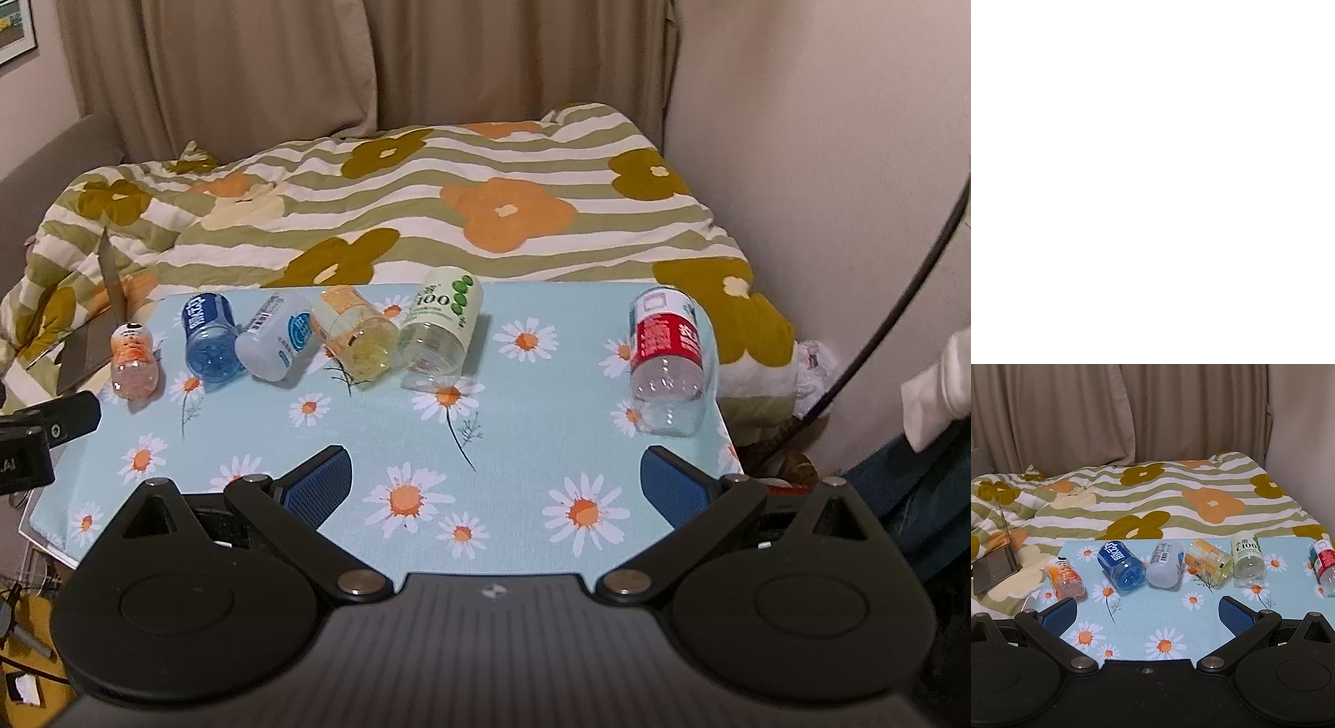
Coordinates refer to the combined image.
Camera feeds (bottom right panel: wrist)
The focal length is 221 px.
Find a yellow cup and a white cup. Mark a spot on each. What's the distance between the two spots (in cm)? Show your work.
Yellow cup: pixel (1207, 563), depth ≈ 38.5 cm
White cup: pixel (1165, 564), depth ≈ 38.0 cm
Difference across the image ≈ 7.5 cm
Depth difference = 38.5 - 38.0 = 0.5 cm
Straight-line distance = √(difference across the image² + depth difference²) = √(7.5² + 0.5²) = 7.5 cm
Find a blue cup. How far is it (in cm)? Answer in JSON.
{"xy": [1121, 566], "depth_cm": 38.4}
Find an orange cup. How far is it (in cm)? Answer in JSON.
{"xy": [1065, 577], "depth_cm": 36.9}
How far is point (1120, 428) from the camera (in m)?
1.222
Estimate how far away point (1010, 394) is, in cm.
103.8
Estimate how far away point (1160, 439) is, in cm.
141.6
